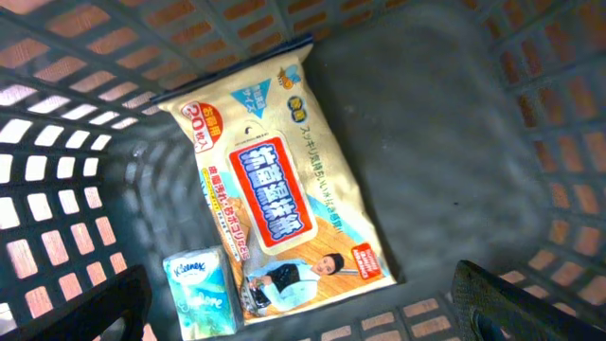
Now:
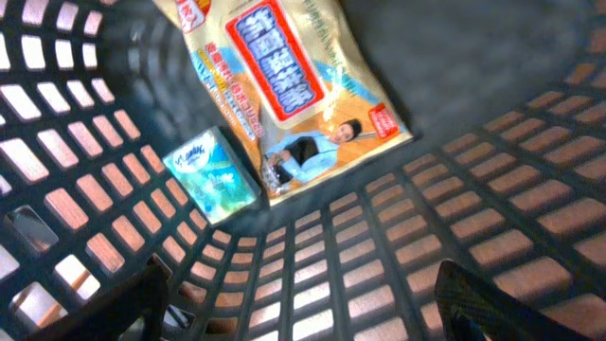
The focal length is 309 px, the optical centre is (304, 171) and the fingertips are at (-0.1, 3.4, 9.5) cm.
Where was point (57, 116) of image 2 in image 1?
[34, 226]
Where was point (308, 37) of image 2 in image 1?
[305, 175]
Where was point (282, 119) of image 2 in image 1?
[269, 245]
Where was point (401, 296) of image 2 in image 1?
out of view
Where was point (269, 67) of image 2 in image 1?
[264, 196]
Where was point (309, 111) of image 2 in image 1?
[295, 240]
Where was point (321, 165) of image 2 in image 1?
[300, 294]
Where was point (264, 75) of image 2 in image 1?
[258, 202]
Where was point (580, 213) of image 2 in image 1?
out of view
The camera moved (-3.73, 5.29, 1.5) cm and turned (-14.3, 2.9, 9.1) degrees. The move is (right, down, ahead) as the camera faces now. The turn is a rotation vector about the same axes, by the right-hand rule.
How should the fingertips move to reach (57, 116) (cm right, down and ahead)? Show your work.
In image 1: (34, 226)
Lens distortion: small
With the camera's turn undone = (34, 226) rotated by (14.3, -2.9, -9.1) degrees = (21, 193)
Shift in y = 193 - 116 = 77 px
Pixels from centre = 193 - 171 = 22 px
Depth = (focal length * move down - pixels from centre * move ahead) / shift = (309 * 5.29 - 22 * 1.5) / 77 = (1634.61 - 33) / 77 = 1601.61 / 77 = 20.8 cm
Right of the camera ~ -16.9 cm
Down from the camera ~ -3.7 cm
Offset = (right, down, depth) - fingertips = (-16.9, -3.7, 20.8) - (-0.1, 3.4, 9.5) = (-16.8, -7.1, 11.3) cm
Between the fingers? no
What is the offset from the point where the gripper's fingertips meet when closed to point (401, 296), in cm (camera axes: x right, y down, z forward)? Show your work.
In image 1: out of view, so can't triangulate
Estimated depth ~ 16.1 cm
Right of the camera = (x - centre x) * depth / focal length = (401 - 304) * 16.1 / 309 = 5.1 cm
Down from the camera = (y - centre y) * depth / focal length = (296 - 171) * 16.1 / 309 = 6.5 cm
Offset = (right, down, depth) - fingertips = (5.1, 6.5, 16.1) - (-0.1, 3.4, 9.5) = (5.2, 3.1, 6.6) cm
Between the fingers? no
